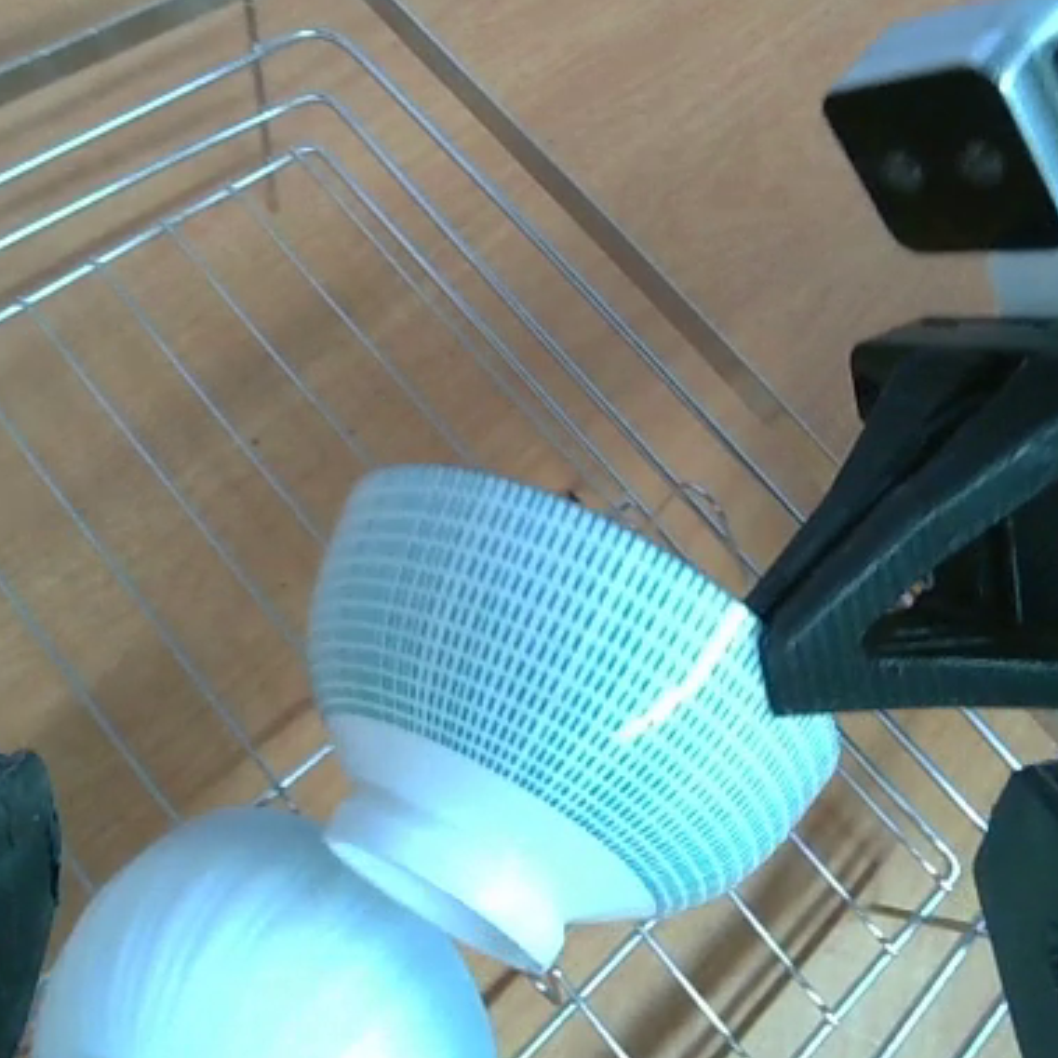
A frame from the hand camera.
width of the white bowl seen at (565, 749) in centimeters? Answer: approximately 9.5 cm
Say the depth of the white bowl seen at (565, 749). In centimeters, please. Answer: approximately 17.8 cm
